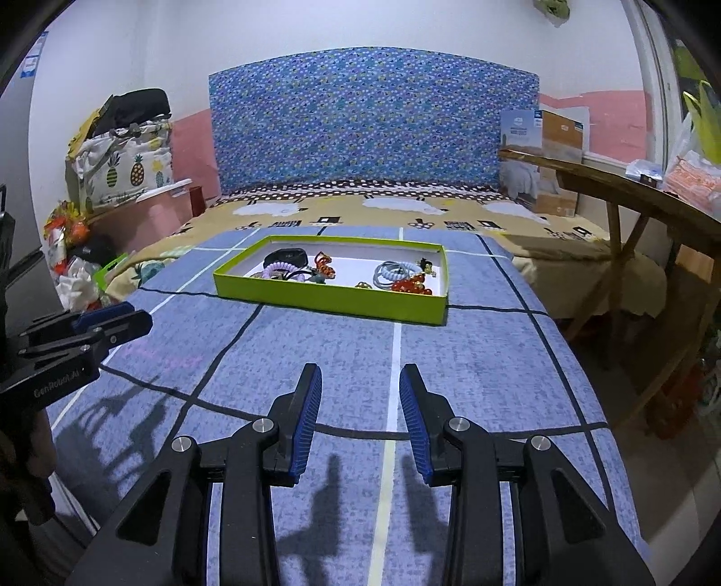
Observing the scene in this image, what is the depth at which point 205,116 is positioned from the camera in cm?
121.5

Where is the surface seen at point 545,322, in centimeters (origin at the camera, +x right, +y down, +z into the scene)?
(21.5, 2.3, 26.7)

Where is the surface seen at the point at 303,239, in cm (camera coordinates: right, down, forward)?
(-8.7, -10.1, 42.8)

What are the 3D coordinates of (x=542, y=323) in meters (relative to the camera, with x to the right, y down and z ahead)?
(0.209, 0.024, 0.265)

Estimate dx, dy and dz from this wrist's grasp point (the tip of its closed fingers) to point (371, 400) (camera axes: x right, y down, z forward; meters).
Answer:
(0.009, 0.036, 0.068)

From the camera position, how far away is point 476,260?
41.1 cm

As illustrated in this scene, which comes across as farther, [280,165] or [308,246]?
[280,165]

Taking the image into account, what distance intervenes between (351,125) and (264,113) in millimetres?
508

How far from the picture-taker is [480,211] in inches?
39.79

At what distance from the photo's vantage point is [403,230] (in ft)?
1.75

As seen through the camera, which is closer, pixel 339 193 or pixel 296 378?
pixel 296 378

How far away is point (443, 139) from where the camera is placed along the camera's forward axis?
51.29 inches

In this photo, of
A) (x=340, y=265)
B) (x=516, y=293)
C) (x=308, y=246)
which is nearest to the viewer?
(x=516, y=293)

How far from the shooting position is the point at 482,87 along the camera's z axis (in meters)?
1.10

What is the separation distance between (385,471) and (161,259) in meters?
0.82

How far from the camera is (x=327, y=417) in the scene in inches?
7.22

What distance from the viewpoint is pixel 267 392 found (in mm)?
203

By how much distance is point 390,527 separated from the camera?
0.372 feet

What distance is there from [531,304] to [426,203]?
92.4cm

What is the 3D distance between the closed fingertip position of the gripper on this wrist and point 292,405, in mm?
47

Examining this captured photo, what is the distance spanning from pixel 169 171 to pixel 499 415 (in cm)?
146.8

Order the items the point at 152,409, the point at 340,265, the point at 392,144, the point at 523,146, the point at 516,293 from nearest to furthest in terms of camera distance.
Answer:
the point at 152,409 → the point at 516,293 → the point at 340,265 → the point at 523,146 → the point at 392,144

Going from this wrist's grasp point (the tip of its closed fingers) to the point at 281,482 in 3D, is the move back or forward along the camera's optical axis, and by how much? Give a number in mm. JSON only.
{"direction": "back", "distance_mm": 65}

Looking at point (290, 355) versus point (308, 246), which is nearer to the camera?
point (290, 355)

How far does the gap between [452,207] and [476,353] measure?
38.60 inches

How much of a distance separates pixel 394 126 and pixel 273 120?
0.68 meters

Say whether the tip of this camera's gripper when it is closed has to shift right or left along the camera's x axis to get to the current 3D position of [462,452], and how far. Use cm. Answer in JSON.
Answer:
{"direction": "right", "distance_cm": 2.8}
